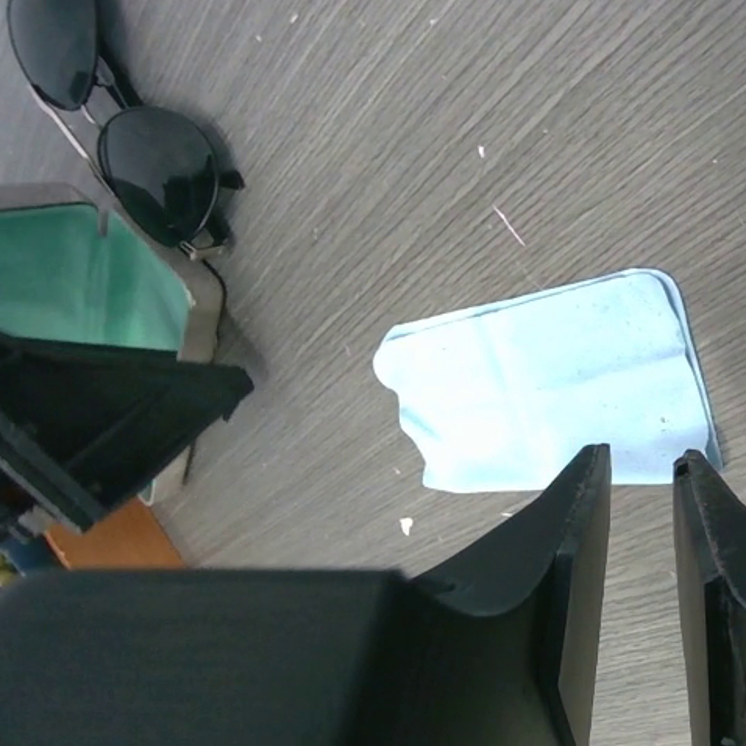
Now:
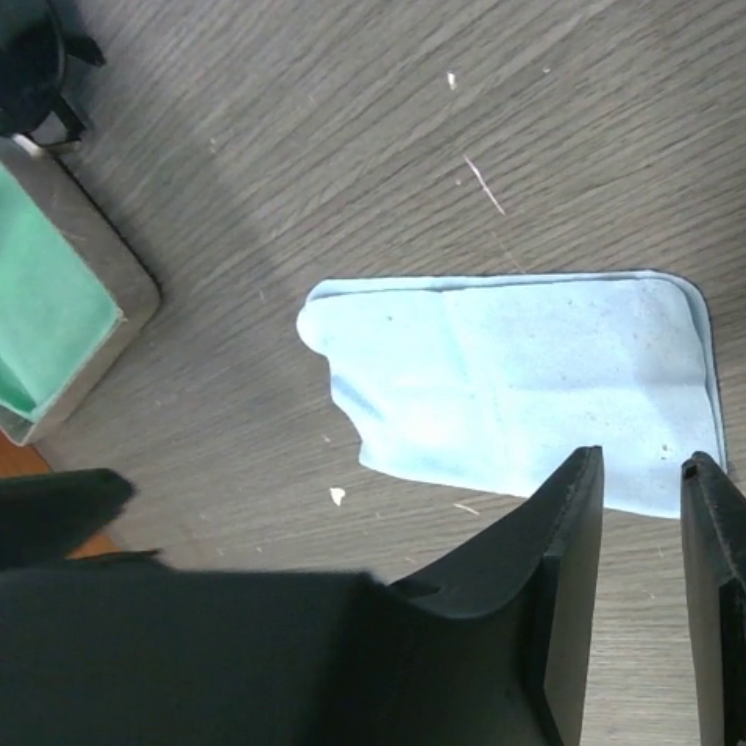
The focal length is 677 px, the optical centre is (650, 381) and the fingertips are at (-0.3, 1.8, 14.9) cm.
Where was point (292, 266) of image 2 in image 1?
[370, 320]
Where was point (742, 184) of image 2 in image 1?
[690, 187]
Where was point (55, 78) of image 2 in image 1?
[210, 204]
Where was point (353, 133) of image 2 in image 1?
[414, 204]
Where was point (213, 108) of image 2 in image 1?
[316, 205]
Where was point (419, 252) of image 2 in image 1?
[463, 288]
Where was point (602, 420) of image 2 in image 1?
[612, 405]
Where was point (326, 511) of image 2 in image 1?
[398, 543]
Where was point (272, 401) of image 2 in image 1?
[354, 444]
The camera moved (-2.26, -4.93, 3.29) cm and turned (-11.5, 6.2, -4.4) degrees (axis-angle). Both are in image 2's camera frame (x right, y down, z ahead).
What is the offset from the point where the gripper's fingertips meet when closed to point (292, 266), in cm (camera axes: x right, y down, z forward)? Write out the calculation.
Match in image 1: (370, 320)
Lens distortion: small
Without the rotation = (370, 320) rotated by (11.5, -6.2, 4.4) degrees = (276, 144)
Parallax in y = 144 - 266 = -122 px
Pixels from centre = 144 - 381 = -237 px
Depth = (focal length * move down - pixels from centre * move ahead) / parallax = (677 * (-4.93) - (-237) * 3.29) / (-122) = (-3337.61 - (-779.73)) / (-122) = -2557.88 / (-122) = 21.0 cm
Right of the camera = (x - centre x) * depth / focal length = (292 - 650) * 21.0 / 677 = -11.1 cm
Down from the camera = (y - centre y) * depth / focal length = (266 - 381) * 21.0 / 677 = -3.6 cm
From the fingertips = (right, down, depth) - fingertips = (-11.1, -3.6, 21.0) - (-0.3, 1.8, 14.9) = (-10.8, -5.4, 6.1) cm
Between the fingers? no
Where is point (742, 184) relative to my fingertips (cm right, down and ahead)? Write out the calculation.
Match in image 1: (690, 187)
Lens distortion: small
Without the rotation = (690, 187) rotated by (11.5, -6.2, 4.4) degrees = (638, 30)
Parallax in y = 30 - 184 = -154 px
Pixels from centre = 30 - 381 = -351 px
Depth = (focal length * move down - pixels from centre * move ahead) / parallax = (677 * (-4.93) - (-351) * 3.29) / (-154) = (-3337.61 - (-1154.79)) / (-154) = -2182.82 / (-154) = 14.2 cm
Right of the camera = (x - centre x) * depth / focal length = (742 - 650) * 14.2 / 677 = 1.9 cm
Down from the camera = (y - centre y) * depth / focal length = (184 - 381) * 14.2 / 677 = -4.1 cm
From the fingertips = (right, down, depth) - fingertips = (1.9, -4.1, 14.2) - (-0.3, 1.8, 14.9) = (2.2, -5.9, -0.7) cm
Between the fingers? no
